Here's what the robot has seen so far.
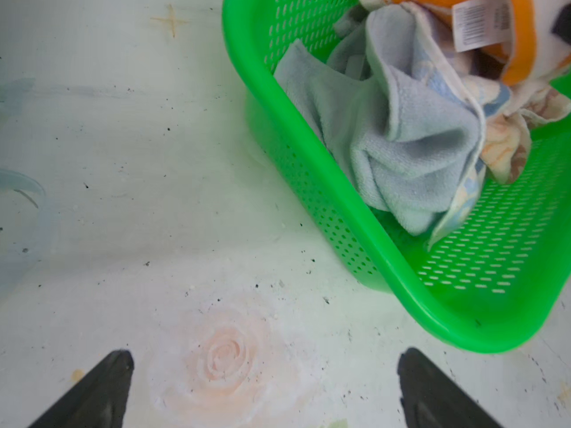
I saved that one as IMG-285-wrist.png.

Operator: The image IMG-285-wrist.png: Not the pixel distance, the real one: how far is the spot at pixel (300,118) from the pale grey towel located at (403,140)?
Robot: 0.068 meters
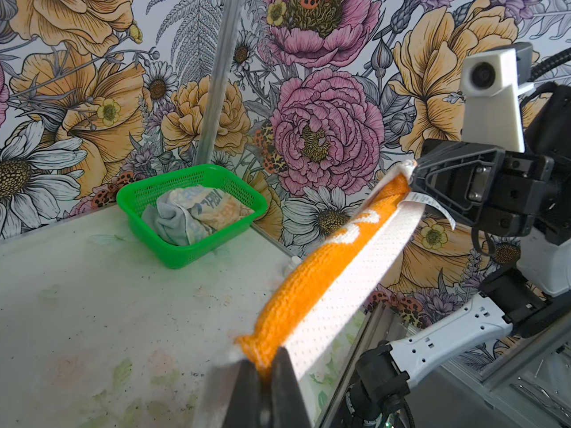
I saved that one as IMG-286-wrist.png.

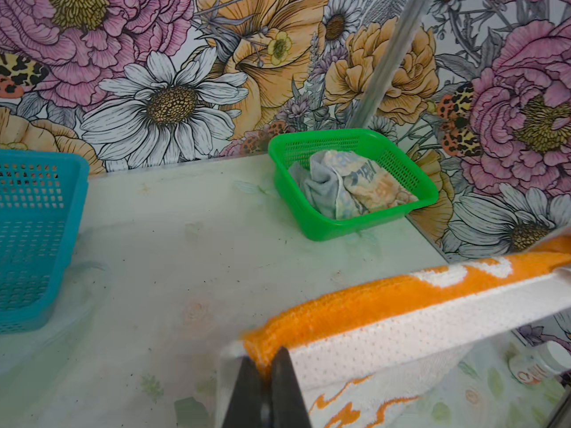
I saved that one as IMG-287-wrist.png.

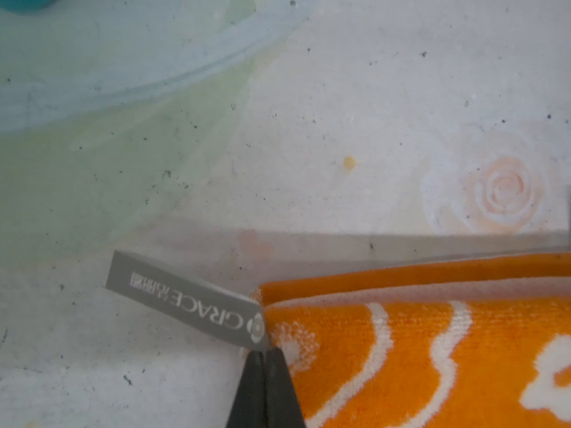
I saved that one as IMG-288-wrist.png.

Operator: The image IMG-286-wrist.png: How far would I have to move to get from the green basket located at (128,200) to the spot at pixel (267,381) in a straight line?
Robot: 0.756 meters
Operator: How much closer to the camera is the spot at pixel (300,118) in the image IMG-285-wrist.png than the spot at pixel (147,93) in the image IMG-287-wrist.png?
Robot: 0.385 meters
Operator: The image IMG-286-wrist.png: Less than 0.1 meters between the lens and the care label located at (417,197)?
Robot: nope
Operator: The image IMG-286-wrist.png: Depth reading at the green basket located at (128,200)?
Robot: 0.729 meters
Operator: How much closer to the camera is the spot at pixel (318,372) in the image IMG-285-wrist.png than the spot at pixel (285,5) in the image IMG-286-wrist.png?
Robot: 0.532 meters
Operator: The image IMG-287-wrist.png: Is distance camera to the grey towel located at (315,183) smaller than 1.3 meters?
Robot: yep
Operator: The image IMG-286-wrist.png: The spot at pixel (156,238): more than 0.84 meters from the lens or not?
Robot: nope
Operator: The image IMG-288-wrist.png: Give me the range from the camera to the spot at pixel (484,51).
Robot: 0.165 meters
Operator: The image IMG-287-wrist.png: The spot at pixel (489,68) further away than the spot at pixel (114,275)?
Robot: yep
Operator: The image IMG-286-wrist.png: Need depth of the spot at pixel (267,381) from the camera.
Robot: 0.089 meters
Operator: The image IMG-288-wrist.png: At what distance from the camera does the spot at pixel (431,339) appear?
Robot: 0.119 meters
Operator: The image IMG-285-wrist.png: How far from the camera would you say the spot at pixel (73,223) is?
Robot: 0.191 meters
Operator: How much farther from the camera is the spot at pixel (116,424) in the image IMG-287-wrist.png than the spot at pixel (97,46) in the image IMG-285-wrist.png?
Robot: 0.130 meters
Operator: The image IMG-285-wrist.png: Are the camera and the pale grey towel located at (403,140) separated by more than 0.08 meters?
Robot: yep
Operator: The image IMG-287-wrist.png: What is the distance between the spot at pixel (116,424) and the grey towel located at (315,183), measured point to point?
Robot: 0.475 meters
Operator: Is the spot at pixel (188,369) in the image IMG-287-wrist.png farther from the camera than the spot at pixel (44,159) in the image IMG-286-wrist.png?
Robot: nope
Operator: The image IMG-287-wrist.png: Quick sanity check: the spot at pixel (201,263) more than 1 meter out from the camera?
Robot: nope
